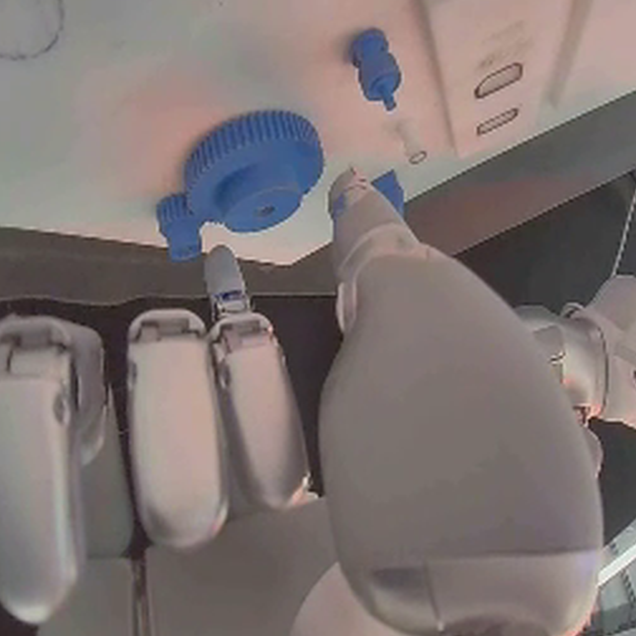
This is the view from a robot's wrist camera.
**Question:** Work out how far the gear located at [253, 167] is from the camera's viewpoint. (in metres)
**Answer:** 0.123

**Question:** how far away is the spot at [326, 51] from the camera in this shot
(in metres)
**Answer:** 0.100

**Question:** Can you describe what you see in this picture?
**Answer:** A light-coloured robotic hand reaches toward a pale surface holding several blue parts, including a large toothed wheel.

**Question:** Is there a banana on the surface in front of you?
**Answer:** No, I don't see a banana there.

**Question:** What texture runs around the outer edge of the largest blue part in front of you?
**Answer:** Ridged, with gear-like teeth

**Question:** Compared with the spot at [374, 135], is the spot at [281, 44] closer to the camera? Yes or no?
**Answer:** yes

